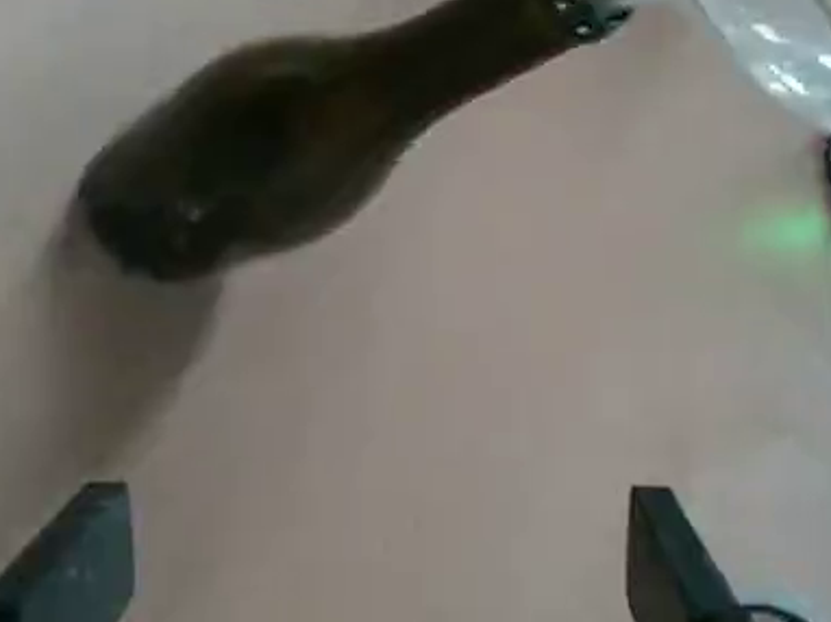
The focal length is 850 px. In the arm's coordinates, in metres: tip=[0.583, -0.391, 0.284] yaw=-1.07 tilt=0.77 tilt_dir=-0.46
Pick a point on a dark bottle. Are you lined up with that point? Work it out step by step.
Dark bottle: at (268, 148)
Going straight down, the gripper lands at: (22, 480)
Error right in the picture ≈ 0.037 m
Error up in the picture ≈ 0.119 m
Picture right, in the arm's axes = (cos(yaw), sin(yaw)) = (cos(-1.07), sin(-1.07)) = (0.480, -0.877)
Picture up, in the arm's axes = (-sin(yaw), cos(yaw)) = (0.877, 0.480)
Move = error right · picture right + error up · picture up = 0.037 · (0.480, -0.877) + 0.119 · (0.877, 0.480) = (0.122, 0.025) m
Target = tip + move = (0.583, -0.391) + (0.122, 0.025) = (0.705, -0.366) m
Length of the move = √(0.122² + 0.025²) = 0.125 m
Lined up (within 0.02 m)? 0.125 ≥ 0.02, so no
